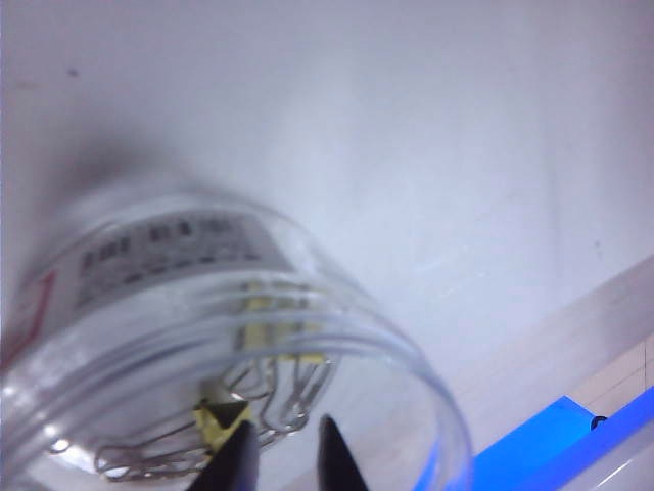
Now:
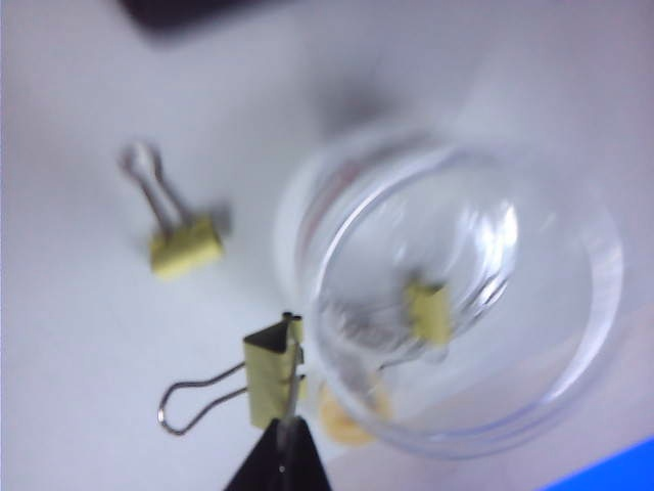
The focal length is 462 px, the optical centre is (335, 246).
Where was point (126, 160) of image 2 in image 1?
out of view
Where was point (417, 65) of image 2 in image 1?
[143, 75]
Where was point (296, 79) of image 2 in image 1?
out of view
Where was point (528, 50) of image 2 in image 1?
[326, 51]
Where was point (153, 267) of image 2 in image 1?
out of view
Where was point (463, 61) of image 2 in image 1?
[224, 68]
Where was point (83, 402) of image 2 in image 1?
out of view
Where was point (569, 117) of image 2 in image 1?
[390, 145]
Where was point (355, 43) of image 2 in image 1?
[13, 38]
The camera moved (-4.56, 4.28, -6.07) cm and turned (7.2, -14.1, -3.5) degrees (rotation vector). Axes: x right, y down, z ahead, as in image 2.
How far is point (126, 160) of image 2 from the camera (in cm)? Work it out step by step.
Same point in image 1: out of view, so can't triangulate
Estimated depth ≈ 17.1 cm
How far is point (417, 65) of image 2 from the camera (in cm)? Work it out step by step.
Same point in image 1: (143, 75)
Lens distortion: small
Without the rotation = (143, 75) rotated by (-7.2, 14.1, 3.5) degrees = (279, 140)
Disparity in x = 279 - 417 = -138 px
Pixels from centre = 279 - 335 = -56 px
Depth = (focal length × move right - pixels from centre × move ahead) / disparity = (462 × (-4.56) - (-56) × (-6.07)) / (-138) = (-2106.72 - 339.92) / (-138) = -2446.64 / (-138) = 17.7 cm
